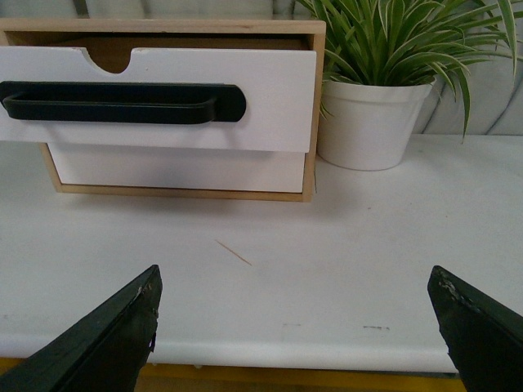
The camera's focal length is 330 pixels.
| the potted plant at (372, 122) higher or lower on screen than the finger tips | higher |
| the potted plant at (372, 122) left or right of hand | right |
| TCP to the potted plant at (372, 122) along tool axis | 0.381 meters |
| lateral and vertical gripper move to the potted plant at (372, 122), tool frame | right 0.148 meters, down 0.067 meters |
